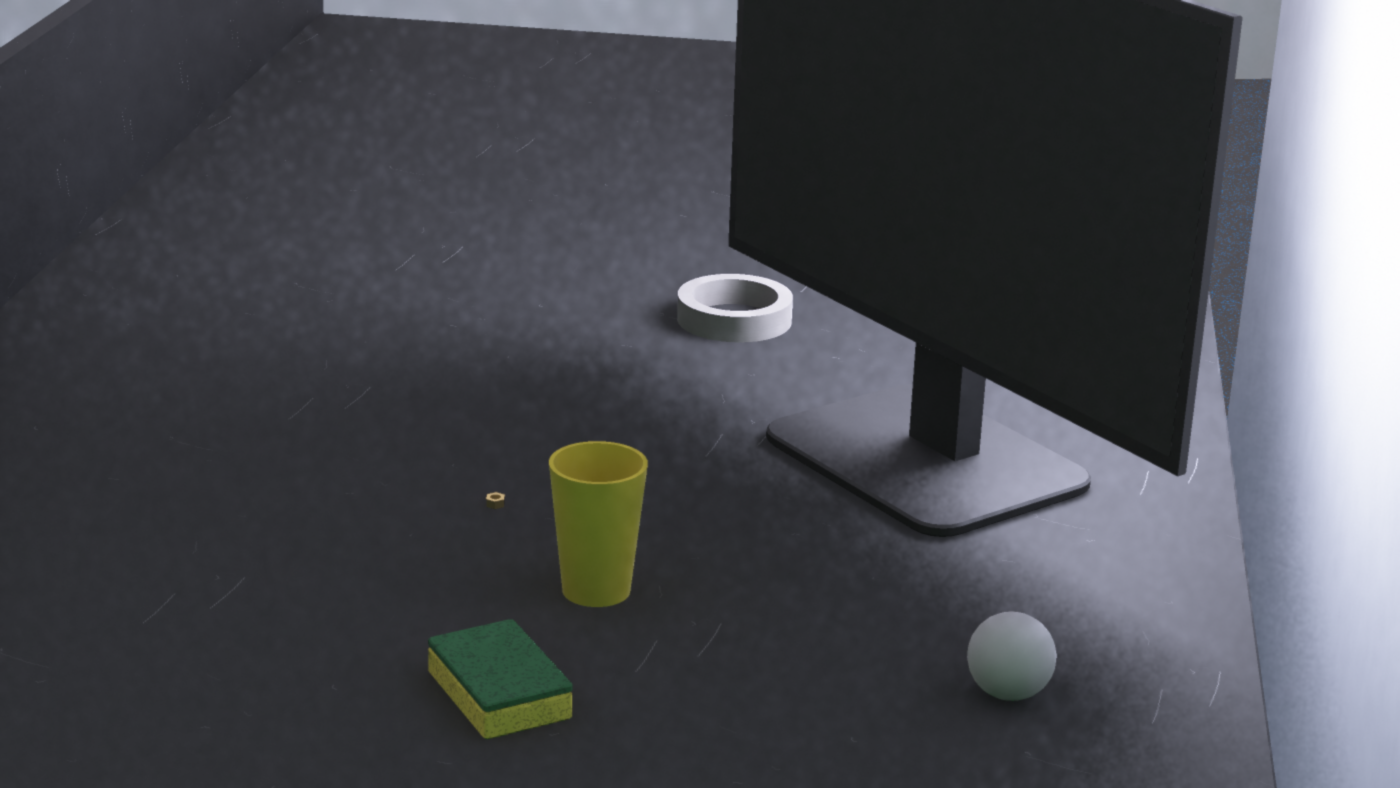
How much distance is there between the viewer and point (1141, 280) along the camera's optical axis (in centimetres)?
165.7

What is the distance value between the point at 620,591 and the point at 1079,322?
1.222 ft

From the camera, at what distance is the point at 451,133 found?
2610mm

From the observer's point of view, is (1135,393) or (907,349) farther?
(907,349)

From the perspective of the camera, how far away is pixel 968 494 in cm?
182.8

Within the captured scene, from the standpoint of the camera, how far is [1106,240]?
1.676 metres

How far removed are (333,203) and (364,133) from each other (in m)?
0.222

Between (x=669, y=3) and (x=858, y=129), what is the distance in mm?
3070

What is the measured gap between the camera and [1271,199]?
2799 millimetres

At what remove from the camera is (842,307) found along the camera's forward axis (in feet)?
7.184

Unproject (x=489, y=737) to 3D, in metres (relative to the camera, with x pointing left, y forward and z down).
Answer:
(0.130, 1.513, 0.212)

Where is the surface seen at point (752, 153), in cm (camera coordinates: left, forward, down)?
(-4.3, 199.3, -19.6)

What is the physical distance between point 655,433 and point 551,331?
0.224 metres

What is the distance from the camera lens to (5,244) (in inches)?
83.71

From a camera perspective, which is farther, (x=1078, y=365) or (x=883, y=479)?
(x=883, y=479)

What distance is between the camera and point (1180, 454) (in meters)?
1.663

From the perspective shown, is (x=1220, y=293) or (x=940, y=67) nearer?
(x=940, y=67)
